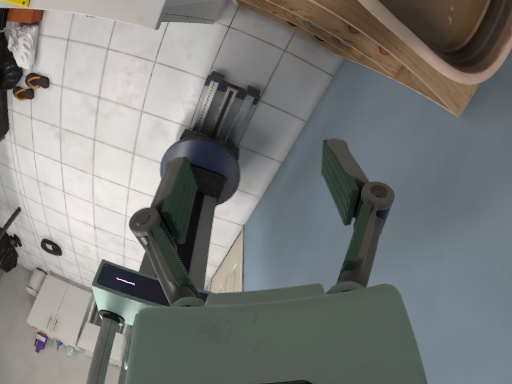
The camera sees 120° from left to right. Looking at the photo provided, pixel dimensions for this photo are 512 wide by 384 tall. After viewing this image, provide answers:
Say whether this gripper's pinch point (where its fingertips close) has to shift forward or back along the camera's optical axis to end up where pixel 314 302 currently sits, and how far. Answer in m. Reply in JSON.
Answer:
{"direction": "back", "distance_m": 0.083}

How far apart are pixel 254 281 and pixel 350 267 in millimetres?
1294

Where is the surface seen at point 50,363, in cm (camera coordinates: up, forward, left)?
(-220.0, 178.5, 263.7)

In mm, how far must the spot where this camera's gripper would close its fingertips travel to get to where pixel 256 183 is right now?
1460

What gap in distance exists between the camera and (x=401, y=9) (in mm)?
232

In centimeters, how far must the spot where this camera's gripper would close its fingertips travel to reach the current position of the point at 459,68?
34.4

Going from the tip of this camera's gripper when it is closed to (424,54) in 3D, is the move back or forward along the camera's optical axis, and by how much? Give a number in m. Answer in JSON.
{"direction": "forward", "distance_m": 0.080}

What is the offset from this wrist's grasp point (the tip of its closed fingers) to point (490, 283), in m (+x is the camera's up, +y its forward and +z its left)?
(-0.172, 0.132, -0.412)

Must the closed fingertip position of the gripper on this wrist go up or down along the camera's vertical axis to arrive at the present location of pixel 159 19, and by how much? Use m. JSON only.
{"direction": "up", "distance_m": 0.278}

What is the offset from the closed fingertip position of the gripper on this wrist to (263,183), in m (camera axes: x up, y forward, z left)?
(0.044, 1.460, -0.048)

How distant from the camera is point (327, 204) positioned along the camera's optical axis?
0.886 metres

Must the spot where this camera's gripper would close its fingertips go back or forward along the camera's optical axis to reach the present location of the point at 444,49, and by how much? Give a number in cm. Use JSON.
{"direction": "forward", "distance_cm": 12.1}

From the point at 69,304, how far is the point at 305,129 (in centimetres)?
328.8

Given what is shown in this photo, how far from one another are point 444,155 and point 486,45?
0.960 ft

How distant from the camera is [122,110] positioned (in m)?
1.240

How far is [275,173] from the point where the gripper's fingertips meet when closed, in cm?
142.1

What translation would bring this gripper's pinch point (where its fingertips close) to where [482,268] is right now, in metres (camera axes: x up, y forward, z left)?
(-0.150, 0.159, -0.411)

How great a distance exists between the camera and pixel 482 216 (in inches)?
12.85

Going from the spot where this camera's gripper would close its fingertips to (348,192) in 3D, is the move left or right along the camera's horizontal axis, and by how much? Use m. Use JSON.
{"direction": "right", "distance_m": 0.039}

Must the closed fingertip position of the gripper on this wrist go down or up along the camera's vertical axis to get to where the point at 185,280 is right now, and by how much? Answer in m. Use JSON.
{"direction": "down", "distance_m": 0.042}
